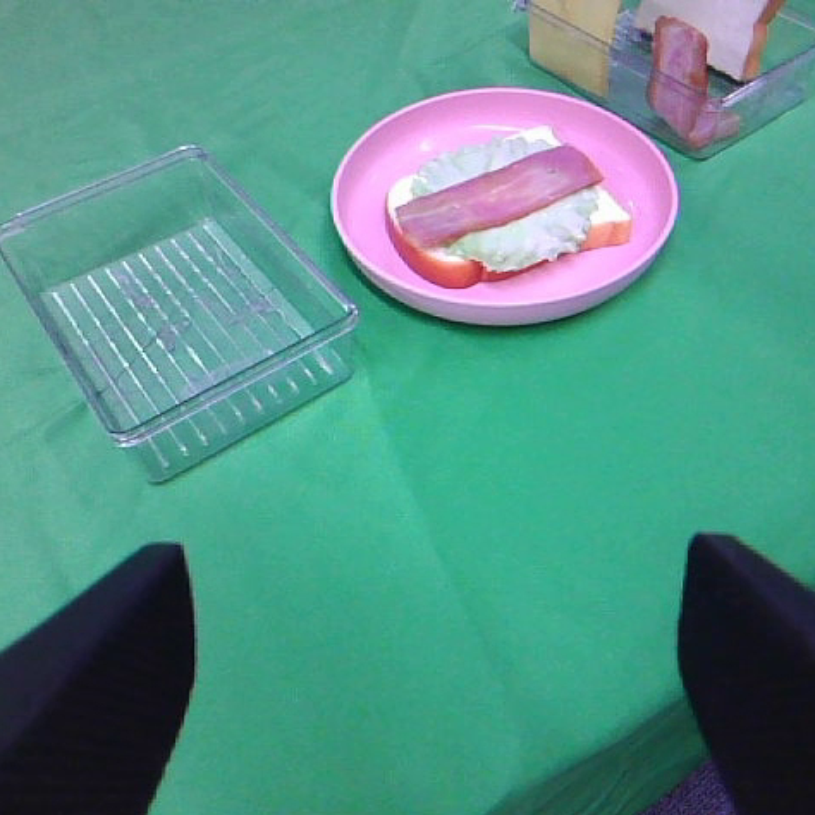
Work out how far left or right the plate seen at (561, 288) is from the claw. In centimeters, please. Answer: 8.1 to the right
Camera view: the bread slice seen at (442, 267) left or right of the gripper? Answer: right
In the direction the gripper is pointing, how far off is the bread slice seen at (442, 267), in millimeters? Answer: 385
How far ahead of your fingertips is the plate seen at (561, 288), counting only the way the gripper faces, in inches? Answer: 15.1
